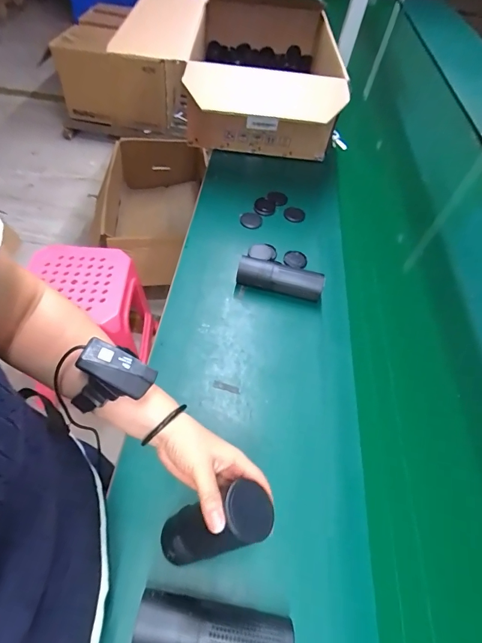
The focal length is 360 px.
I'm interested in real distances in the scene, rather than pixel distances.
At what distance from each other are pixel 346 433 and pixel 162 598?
0.351 meters

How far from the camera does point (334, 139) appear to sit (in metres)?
1.089

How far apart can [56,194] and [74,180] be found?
0.446 feet

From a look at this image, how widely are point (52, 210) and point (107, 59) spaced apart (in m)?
0.989

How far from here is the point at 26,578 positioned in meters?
0.235

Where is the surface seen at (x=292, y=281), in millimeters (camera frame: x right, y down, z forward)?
(96, -78, 690)

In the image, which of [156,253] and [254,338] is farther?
[156,253]

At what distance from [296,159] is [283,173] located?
6.7 centimetres

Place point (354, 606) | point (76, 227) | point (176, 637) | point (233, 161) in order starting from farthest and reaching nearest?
point (76, 227) → point (233, 161) → point (354, 606) → point (176, 637)

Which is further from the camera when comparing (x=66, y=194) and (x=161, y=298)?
(x=66, y=194)

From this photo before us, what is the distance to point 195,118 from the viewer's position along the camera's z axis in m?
0.907

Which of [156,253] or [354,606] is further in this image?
[156,253]

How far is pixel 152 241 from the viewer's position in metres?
1.271

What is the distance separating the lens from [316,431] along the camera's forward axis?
2.042 feet

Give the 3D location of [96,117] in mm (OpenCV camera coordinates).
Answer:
(-903, -1273, 2128)

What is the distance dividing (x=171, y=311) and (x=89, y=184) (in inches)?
66.34

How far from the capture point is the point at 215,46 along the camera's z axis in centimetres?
122.7

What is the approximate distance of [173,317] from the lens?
664 mm

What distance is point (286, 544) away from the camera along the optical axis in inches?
24.25

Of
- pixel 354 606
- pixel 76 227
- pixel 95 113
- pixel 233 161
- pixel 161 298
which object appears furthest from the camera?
pixel 95 113

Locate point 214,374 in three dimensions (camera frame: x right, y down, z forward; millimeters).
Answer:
(-45, 85, 607)

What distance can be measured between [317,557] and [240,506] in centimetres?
34.2

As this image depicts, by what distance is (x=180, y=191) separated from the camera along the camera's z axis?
1.744 meters
